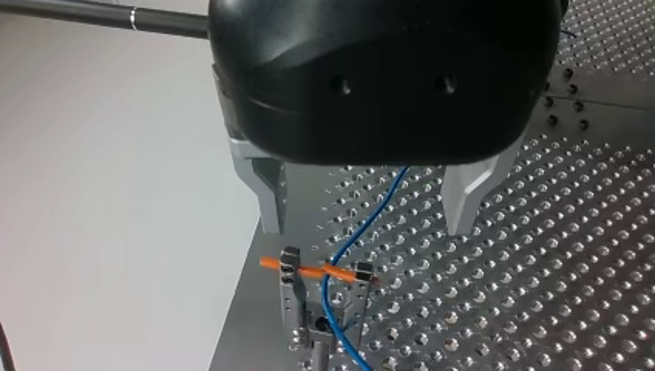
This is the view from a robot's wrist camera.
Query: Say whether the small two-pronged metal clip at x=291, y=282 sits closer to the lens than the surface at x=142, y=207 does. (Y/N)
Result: Y.
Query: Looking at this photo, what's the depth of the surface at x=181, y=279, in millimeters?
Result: 347 mm.
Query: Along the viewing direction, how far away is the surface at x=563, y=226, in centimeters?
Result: 38.4 cm.
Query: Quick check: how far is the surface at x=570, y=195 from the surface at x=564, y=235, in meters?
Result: 0.045 m.
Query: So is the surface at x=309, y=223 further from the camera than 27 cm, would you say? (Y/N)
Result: Y.
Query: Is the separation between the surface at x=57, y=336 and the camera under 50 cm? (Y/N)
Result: Y.
